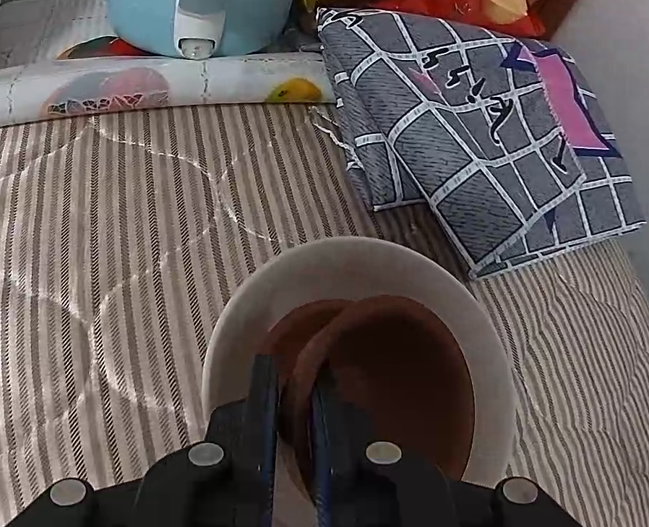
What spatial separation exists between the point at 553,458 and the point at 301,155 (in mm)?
244

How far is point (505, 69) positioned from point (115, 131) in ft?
0.903

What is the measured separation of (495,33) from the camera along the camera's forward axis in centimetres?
29.2

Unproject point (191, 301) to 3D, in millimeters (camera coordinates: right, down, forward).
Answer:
(-64, 18, 207)

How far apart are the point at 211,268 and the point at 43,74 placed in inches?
6.56

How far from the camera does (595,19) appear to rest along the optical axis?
1.383 ft

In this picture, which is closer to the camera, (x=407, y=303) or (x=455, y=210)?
(x=407, y=303)

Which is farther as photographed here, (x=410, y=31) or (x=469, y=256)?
(x=410, y=31)

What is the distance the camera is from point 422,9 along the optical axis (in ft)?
1.089

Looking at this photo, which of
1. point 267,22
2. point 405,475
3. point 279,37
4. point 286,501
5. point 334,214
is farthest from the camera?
point 279,37

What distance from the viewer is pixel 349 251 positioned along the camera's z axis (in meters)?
0.176

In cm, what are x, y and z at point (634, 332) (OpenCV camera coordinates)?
(26.1, 5.9, 30.4)

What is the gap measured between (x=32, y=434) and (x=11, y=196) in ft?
0.431

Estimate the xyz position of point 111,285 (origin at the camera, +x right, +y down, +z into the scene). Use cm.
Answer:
(-10.2, 1.1, 19.7)

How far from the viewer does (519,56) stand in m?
0.290

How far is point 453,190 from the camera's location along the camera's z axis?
225mm

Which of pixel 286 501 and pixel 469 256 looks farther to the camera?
pixel 469 256

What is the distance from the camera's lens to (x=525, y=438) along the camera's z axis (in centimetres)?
22.4

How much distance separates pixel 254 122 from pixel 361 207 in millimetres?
89

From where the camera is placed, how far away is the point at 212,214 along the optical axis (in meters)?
0.236

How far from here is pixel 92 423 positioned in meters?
0.164

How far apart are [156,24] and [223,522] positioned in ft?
0.954

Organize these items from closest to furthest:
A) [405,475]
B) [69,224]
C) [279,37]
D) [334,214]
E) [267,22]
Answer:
[405,475], [69,224], [334,214], [267,22], [279,37]
